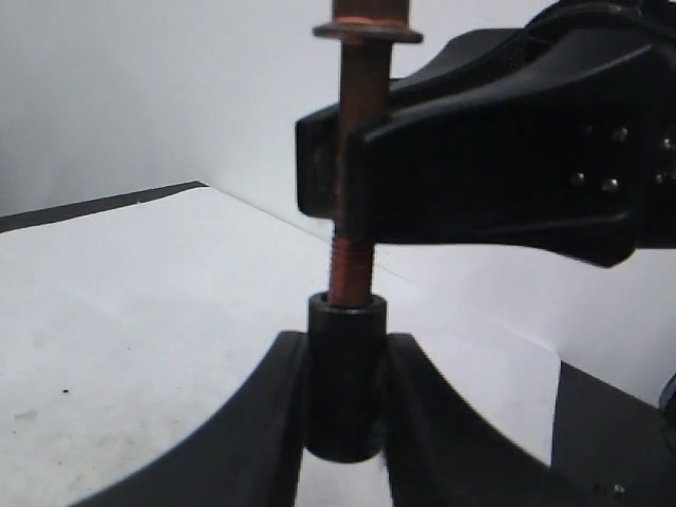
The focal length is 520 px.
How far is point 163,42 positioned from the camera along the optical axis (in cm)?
83.2

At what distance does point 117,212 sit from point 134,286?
0.636 feet

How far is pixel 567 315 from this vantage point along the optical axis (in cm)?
68.8

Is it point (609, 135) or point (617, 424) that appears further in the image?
point (617, 424)

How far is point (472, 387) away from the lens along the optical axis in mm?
564

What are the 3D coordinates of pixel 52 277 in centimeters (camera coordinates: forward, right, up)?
(52.6, -28.6, -4.6)

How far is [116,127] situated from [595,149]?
94.6 cm

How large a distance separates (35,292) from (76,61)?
1.882ft

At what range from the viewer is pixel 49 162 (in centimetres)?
102.0

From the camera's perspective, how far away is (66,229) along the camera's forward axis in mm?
624

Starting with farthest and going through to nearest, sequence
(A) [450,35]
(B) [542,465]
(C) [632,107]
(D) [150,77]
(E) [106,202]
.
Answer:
(D) [150,77]
(E) [106,202]
(A) [450,35]
(C) [632,107]
(B) [542,465]

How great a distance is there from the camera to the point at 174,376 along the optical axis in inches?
17.52

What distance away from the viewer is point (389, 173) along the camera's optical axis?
0.314ft

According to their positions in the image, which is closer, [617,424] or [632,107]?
[632,107]

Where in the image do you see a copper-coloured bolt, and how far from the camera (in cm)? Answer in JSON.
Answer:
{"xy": [364, 64], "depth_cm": 9.5}

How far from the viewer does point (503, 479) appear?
2.55 inches

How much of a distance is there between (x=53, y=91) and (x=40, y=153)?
13.5 centimetres

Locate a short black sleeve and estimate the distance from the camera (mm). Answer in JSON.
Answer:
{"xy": [346, 373], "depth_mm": 107}

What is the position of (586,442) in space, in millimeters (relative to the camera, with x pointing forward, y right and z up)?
(536, 252, -215)
